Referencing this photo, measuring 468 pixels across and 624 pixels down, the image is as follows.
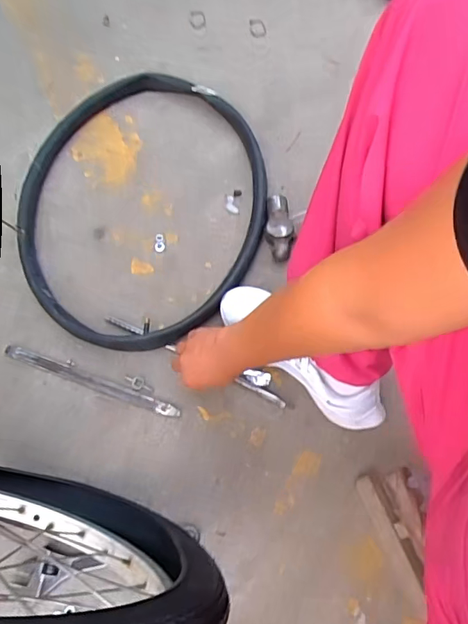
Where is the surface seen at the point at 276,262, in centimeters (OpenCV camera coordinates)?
(6.7, -7.9, 73.5)

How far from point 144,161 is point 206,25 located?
1.031 ft

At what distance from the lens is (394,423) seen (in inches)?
25.05

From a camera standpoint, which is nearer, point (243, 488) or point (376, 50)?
point (376, 50)

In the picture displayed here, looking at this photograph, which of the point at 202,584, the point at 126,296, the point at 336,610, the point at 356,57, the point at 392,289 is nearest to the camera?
the point at 392,289

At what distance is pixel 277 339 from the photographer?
16.82 inches

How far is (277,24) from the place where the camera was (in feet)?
2.861

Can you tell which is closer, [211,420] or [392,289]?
[392,289]

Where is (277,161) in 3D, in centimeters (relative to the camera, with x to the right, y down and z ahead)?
(7.4, -25.9, 80.0)

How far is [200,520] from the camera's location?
62.2 centimetres

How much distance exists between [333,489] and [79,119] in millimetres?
728

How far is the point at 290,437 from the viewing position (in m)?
0.653

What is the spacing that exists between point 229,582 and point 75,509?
0.220m

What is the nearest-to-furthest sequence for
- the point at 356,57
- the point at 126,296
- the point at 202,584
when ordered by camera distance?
the point at 202,584 < the point at 126,296 < the point at 356,57

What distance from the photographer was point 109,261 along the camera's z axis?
0.750 m

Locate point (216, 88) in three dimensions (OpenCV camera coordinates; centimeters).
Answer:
(-3.1, -39.8, 82.9)

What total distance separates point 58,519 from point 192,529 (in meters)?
0.172

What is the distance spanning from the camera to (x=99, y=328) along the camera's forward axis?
712mm

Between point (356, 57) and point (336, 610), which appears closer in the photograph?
point (336, 610)

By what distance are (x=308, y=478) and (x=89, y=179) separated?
1.953ft

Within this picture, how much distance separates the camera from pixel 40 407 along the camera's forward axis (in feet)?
2.239

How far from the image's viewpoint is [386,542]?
58.9cm

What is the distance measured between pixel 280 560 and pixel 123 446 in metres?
0.260
